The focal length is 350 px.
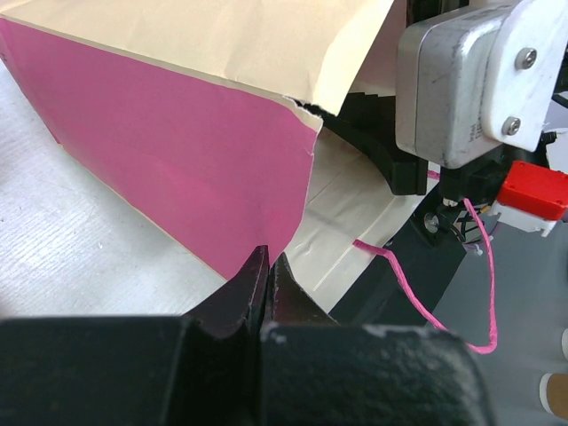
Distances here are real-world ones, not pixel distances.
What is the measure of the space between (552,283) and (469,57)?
29.37 inches

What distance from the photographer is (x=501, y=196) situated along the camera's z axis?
116 mm

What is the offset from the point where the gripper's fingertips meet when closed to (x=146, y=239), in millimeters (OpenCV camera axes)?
(-118, 3, 166)

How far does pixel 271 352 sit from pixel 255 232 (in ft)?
0.365

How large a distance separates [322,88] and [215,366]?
0.075 m

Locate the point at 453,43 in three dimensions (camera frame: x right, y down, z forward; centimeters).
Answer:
(4.4, -4.5, 9.0)

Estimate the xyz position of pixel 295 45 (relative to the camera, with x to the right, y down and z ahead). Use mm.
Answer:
(4, -48, 98)

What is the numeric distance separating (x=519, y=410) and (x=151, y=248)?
0.599 metres

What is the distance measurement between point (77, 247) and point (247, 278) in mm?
242

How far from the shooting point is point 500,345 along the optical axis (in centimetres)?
54.2

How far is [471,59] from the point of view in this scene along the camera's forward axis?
0.089m

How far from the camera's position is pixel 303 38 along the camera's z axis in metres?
0.097

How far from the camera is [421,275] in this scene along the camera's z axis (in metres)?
0.478

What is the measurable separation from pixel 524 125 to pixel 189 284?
11.36 inches

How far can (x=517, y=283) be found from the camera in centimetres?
59.5

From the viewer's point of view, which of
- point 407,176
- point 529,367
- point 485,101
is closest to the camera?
point 485,101

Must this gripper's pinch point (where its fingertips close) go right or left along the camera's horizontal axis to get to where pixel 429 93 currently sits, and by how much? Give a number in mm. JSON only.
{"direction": "right", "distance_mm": 48}

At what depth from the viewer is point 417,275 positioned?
0.474m

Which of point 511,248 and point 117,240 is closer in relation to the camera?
point 117,240

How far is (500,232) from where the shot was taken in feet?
1.944

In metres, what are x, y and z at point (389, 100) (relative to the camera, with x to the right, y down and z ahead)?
(0.071, -0.077, 0.231)

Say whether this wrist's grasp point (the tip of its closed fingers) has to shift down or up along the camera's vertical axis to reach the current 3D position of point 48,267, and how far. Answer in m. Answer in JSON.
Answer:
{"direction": "down", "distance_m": 0.023}

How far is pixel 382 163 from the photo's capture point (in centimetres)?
19.6

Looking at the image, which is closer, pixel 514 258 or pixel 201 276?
pixel 201 276

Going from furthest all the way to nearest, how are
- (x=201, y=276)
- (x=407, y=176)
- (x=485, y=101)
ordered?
(x=201, y=276), (x=407, y=176), (x=485, y=101)

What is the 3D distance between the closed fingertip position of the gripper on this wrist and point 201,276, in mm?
202

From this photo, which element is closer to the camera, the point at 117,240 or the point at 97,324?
the point at 97,324
